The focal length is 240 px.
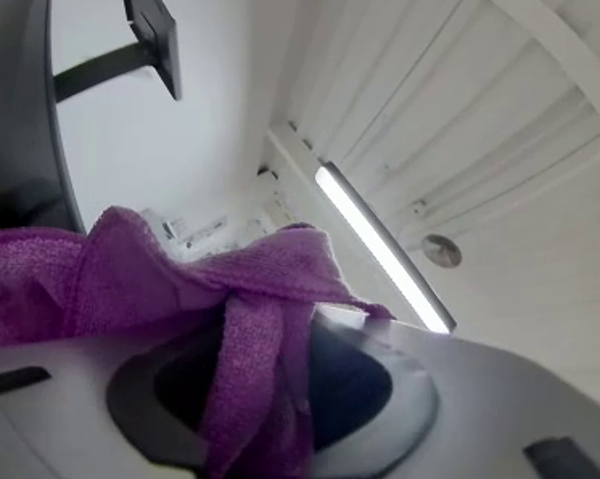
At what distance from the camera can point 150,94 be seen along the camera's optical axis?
3.129 feet

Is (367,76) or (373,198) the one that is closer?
(367,76)

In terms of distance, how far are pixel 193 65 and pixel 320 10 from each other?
0.855 m

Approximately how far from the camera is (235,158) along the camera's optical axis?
2064 millimetres

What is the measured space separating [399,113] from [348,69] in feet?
1.390

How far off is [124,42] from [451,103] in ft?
4.904

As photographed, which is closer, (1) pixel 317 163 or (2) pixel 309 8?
(2) pixel 309 8

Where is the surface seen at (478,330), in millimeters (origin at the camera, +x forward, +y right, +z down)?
(1681, 1350, 752)

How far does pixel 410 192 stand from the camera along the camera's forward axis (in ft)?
4.852

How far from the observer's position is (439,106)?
0.992m

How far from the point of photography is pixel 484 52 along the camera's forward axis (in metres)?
0.672

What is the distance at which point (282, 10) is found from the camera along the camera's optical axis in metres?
0.928

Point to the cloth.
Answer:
(243, 311)

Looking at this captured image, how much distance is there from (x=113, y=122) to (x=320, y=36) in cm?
135.4

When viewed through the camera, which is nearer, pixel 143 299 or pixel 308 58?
pixel 143 299

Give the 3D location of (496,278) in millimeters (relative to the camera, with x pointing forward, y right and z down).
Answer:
(1314, 1184, 295)

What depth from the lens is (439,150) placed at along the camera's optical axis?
1146mm

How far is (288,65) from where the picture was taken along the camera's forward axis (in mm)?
1372
